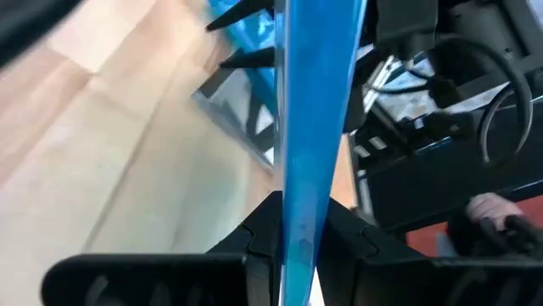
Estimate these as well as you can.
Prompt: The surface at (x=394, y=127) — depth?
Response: about 62.3 cm

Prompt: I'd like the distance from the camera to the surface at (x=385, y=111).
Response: about 61.2 cm

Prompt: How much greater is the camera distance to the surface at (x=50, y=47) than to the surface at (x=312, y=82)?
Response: about 11.8 cm

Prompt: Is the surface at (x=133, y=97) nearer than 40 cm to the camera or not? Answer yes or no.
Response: yes

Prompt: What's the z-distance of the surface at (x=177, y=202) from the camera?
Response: about 18.7 cm

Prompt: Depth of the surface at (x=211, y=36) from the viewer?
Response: about 30.4 cm

